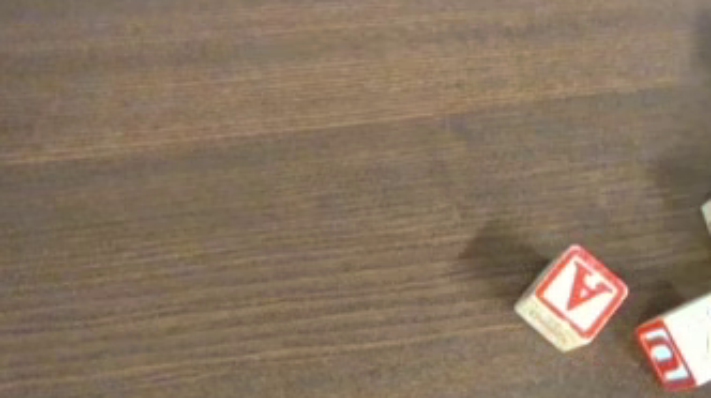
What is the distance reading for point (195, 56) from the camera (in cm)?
33.8

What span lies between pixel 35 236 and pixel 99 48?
9.3 cm

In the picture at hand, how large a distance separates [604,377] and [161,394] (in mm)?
189

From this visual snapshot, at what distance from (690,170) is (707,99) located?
40mm

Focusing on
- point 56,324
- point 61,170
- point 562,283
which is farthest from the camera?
point 61,170

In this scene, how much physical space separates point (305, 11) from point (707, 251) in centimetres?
22.2

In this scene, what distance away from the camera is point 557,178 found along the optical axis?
32.3cm

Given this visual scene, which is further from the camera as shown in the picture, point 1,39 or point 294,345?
point 1,39

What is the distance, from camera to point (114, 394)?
0.28m

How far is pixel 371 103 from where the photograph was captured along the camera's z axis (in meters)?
0.33

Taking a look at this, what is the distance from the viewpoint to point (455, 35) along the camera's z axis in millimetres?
347

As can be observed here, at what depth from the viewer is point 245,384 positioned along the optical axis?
0.29m

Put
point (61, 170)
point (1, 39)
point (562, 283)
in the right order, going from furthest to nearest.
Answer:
1. point (1, 39)
2. point (61, 170)
3. point (562, 283)

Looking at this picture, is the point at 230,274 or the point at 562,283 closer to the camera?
the point at 562,283

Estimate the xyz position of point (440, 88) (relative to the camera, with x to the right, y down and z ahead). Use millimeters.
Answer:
(41, -52, 337)

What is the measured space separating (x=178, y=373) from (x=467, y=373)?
0.12 meters

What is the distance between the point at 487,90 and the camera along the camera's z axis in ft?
1.11

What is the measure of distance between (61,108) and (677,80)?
0.29 m

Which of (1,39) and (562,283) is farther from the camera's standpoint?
(1,39)

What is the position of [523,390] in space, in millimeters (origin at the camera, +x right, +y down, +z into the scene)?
(72, 82, 289)

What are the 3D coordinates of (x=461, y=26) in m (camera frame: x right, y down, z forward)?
(0.052, -0.084, 0.349)

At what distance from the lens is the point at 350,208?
0.32 metres

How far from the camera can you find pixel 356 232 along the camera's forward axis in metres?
0.31
